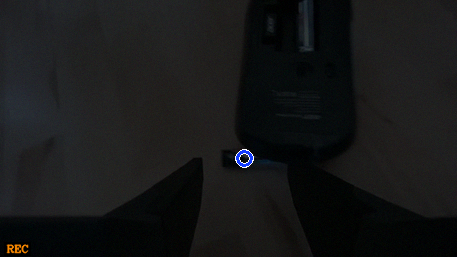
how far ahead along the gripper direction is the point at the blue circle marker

roughly 0.8 inches

